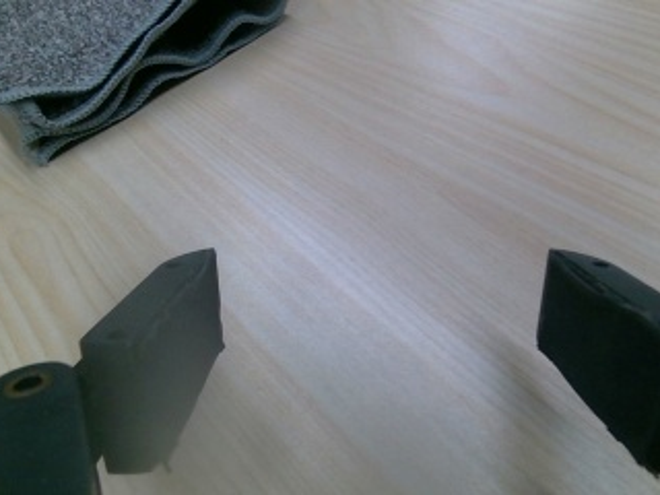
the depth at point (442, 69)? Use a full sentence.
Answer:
Seen from the camera, point (442, 69) lies at a depth of 184 millimeters.
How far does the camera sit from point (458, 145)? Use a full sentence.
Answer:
The picture puts point (458, 145) at a depth of 160 millimeters.
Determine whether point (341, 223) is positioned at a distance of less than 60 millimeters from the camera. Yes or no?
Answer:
No
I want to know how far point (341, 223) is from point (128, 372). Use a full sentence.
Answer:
The straight-line distance between point (341, 223) and point (128, 372) is 94 millimeters.
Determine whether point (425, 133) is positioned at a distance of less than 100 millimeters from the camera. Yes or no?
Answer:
No
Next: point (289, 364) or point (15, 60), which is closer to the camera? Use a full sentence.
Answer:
Between point (289, 364) and point (15, 60), the one closer to the camera is point (289, 364).
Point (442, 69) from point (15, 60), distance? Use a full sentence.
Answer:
As the crow flies, point (442, 69) to point (15, 60) is 183 millimeters.
